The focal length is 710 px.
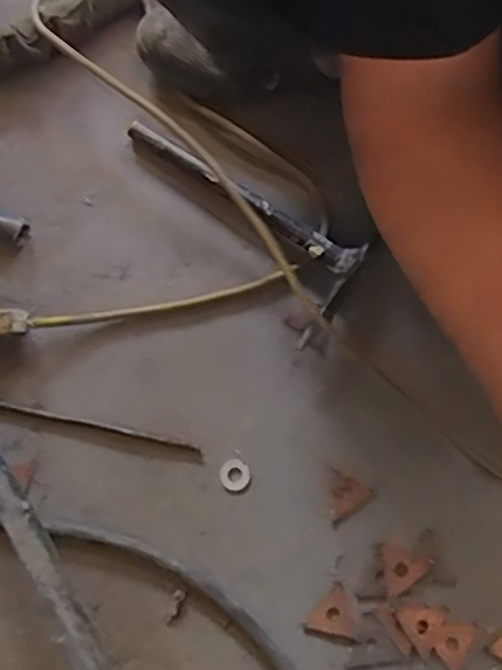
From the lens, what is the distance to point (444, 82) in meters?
0.304

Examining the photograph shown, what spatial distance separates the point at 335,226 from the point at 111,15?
31.2 centimetres

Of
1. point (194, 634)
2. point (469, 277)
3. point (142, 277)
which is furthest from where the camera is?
point (142, 277)

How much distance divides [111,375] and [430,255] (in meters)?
0.345

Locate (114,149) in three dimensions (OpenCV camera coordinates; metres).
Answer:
(-0.128, -0.174, 0.653)

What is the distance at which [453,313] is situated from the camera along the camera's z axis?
306 mm

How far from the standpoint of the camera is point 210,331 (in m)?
0.598

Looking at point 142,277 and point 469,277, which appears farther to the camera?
point 142,277

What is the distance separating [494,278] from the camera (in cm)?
29.9

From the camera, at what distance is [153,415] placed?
583 millimetres

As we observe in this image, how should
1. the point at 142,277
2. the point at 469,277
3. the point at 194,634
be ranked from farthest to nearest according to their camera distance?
1. the point at 142,277
2. the point at 194,634
3. the point at 469,277

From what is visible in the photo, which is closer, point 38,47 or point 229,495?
point 229,495

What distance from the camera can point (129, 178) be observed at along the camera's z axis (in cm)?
63.0

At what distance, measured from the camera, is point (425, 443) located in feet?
1.888

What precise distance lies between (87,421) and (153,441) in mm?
56

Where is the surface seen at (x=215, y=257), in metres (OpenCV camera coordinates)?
(-0.030, -0.067, 0.613)

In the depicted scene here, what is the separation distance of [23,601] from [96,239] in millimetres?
296

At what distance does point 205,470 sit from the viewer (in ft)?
1.896

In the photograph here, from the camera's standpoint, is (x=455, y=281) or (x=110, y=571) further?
(x=110, y=571)

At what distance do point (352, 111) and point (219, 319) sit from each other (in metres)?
0.298

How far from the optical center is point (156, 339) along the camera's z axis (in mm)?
596

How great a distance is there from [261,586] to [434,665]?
0.141 m

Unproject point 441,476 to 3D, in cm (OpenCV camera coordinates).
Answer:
(15.2, 11.2, 57.4)
